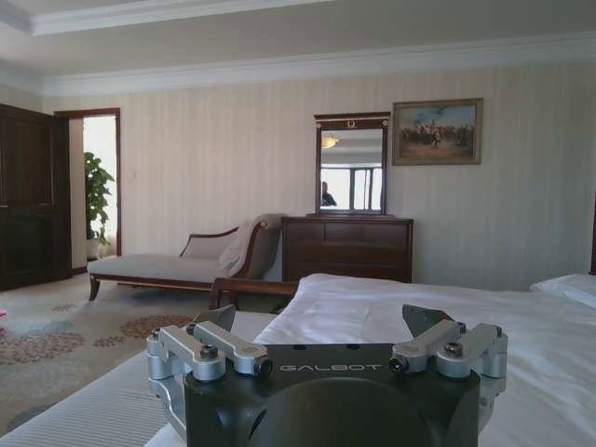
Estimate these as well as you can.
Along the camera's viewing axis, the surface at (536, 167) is 128.4 inches out.
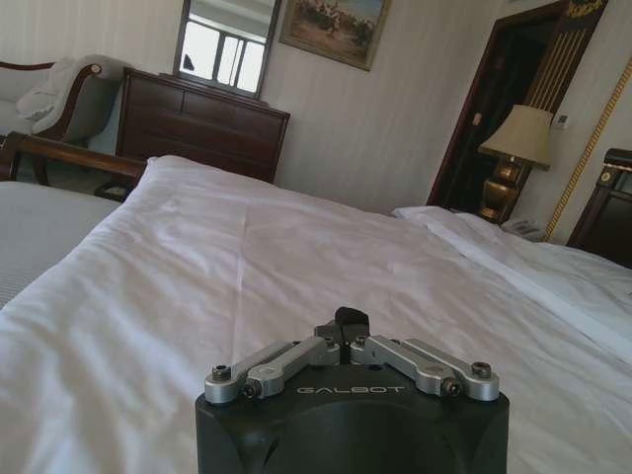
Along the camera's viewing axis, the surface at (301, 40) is 123.0 inches out.
